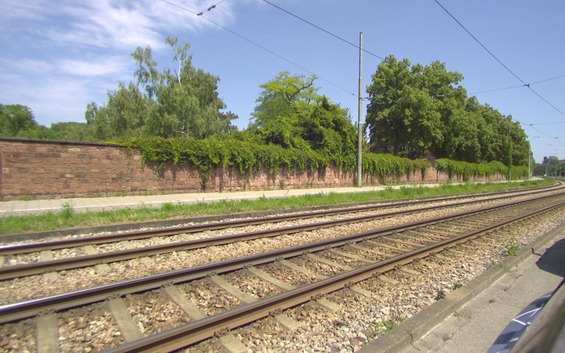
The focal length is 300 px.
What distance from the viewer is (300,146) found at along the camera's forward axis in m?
19.6

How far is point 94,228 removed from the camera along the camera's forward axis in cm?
679

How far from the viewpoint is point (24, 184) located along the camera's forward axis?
10521 millimetres

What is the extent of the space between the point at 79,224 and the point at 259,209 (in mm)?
4945

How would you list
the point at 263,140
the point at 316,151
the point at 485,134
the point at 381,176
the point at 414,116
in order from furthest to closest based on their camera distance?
the point at 485,134 → the point at 414,116 → the point at 381,176 → the point at 316,151 → the point at 263,140

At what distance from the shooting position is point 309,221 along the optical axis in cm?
930

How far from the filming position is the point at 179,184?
14.0m

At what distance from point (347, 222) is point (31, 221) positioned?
776 cm

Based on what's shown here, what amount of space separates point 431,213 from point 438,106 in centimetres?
3058

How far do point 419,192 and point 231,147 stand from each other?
37.5ft

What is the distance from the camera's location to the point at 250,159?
642 inches

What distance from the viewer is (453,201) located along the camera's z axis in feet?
54.6

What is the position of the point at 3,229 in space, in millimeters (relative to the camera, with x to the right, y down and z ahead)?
(-5585, 1018, 5988)

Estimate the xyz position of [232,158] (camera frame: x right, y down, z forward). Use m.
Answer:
(-2.61, -0.90, 15.60)

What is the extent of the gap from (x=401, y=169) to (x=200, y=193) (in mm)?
20720

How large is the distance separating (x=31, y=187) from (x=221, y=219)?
7.40m

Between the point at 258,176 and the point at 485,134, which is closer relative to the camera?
the point at 258,176

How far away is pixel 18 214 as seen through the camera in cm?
800

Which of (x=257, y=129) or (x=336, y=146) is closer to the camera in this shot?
(x=257, y=129)

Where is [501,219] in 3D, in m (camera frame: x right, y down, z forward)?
(7.45, 1.40, 10.29)

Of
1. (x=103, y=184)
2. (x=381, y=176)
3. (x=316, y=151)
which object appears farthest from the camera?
(x=381, y=176)

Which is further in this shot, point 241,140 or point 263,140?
point 263,140

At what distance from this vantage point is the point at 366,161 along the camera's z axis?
2418 centimetres
